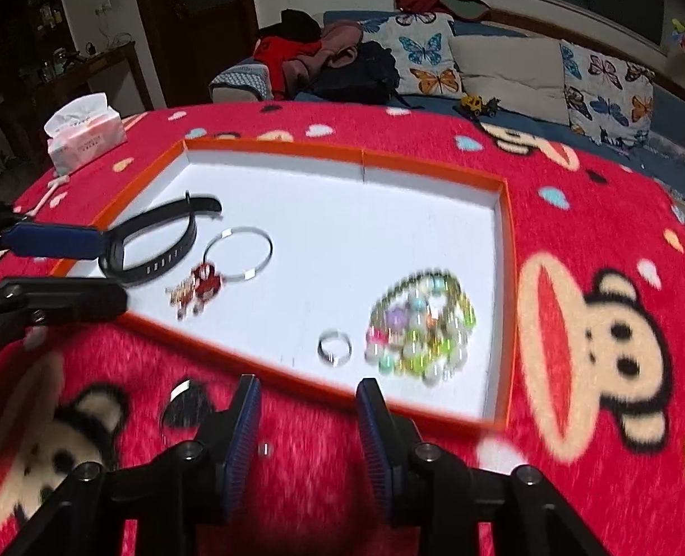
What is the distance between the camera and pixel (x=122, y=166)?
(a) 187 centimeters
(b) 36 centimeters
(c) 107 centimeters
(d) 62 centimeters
(b)
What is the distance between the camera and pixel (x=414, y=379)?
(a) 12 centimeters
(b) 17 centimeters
(b)
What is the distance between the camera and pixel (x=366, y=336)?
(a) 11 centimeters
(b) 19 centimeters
(b)
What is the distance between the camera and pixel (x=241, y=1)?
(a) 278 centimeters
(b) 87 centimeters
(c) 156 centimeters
(c)
